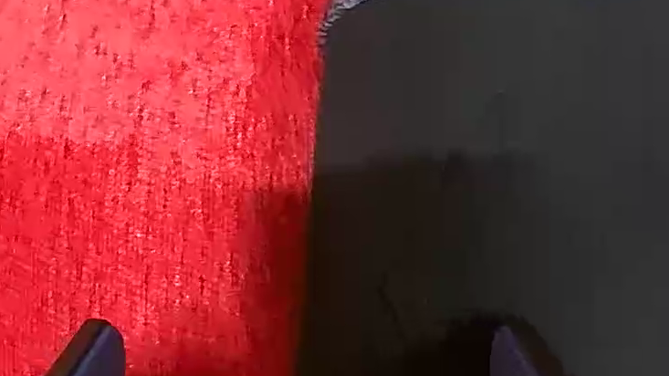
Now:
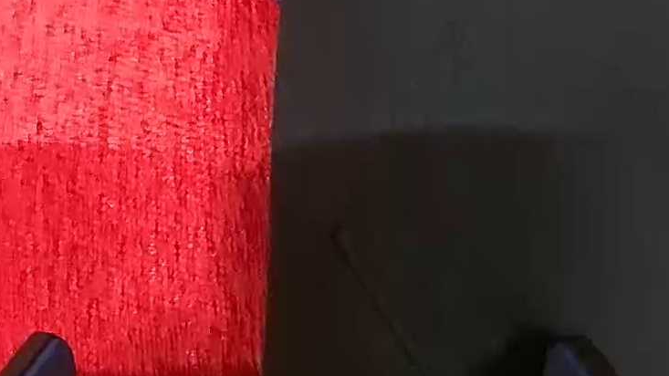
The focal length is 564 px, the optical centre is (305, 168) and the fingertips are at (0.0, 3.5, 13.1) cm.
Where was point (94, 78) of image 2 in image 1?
[125, 105]
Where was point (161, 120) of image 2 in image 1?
[191, 152]
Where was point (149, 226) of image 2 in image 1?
[175, 258]
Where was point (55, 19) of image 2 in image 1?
[86, 40]
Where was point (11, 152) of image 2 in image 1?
[36, 174]
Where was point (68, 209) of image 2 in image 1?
[94, 236]
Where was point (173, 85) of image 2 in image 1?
[205, 117]
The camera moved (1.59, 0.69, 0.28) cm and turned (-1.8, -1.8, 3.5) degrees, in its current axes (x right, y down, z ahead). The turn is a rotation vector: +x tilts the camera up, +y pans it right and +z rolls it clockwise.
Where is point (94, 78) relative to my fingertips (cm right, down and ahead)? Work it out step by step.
In image 1: (125, 105)
Lens distortion: too large to triangulate
Estimated depth ~ 18.3 cm
Right of the camera ~ -7.3 cm
Down from the camera ~ -3.1 cm
From the fingertips = (right, down, depth) - fingertips = (-7.3, -3.1, 18.3) - (0.0, 3.5, 13.1) = (-7.3, -6.6, 5.2) cm
Between the fingers? no
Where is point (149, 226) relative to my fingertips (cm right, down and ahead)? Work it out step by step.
In image 1: (175, 258)
Lens distortion: small
Corrected for the turn = (175, 258) rotated by (1.8, 1.8, -3.5) degrees = (199, 247)
Parallax in x = 199 - 149 = 50 px
Pixels from centre = 199 - 305 = -106 px
Depth = (focal length * move right - pixels from centre * move ahead) / parallax = (564 * 1.59 - (-106) * 0.28) / 50 = (896.76 - (-29.68)) / 50 = 926.44 / 50 = 18.5 cm
Right of the camera ~ -5.3 cm
Down from the camera ~ 2.0 cm
From the fingertips = (right, down, depth) - fingertips = (-5.3, 2.0, 18.5) - (0.0, 3.5, 13.1) = (-5.3, -1.5, 5.4) cm
Between the fingers? no
